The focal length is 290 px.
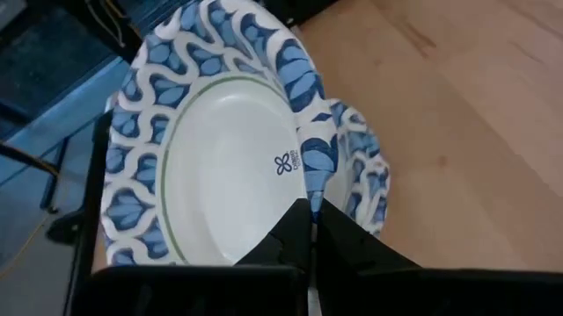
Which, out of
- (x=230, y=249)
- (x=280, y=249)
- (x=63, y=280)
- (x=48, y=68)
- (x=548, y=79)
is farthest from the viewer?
(x=48, y=68)

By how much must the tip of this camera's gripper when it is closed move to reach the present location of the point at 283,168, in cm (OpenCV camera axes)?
(-1.0, -1.5, 4.0)

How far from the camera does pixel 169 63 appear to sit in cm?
17.1

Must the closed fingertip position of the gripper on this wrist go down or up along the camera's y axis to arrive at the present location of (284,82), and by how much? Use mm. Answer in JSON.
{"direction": "up", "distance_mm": 49}

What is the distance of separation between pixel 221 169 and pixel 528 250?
0.224 meters

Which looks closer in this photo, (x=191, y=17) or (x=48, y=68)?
(x=191, y=17)

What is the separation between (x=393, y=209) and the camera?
0.837 ft

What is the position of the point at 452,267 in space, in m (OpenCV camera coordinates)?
(0.130, 0.083, 0.217)

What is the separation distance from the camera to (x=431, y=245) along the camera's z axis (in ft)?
0.754

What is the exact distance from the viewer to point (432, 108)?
28.0 cm

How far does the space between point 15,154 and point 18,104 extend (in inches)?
33.79

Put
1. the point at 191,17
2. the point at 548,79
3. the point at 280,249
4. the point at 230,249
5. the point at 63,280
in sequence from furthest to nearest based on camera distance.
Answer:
the point at 63,280 > the point at 548,79 > the point at 230,249 > the point at 191,17 > the point at 280,249

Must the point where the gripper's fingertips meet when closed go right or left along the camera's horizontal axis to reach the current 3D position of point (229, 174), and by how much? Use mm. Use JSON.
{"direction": "left", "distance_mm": 44}

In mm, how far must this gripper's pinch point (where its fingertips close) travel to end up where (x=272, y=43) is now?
68

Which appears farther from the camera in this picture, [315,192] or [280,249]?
[315,192]

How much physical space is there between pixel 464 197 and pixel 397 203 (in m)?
0.053

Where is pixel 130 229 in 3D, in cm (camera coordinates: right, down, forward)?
(-9.4, 4.3, 17.4)

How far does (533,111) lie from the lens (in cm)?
24.0

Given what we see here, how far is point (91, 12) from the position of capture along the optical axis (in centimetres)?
141.3

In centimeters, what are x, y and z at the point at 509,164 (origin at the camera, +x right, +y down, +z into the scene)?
(18.5, 0.3, 23.0)

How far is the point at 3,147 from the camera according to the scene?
80.77 inches

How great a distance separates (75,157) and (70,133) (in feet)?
1.138

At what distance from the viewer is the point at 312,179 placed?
0.098 meters

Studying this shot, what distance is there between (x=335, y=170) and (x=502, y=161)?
21.2cm

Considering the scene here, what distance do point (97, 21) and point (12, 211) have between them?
1.881m

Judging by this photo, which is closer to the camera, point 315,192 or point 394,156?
point 315,192

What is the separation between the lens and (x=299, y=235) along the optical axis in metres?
0.072
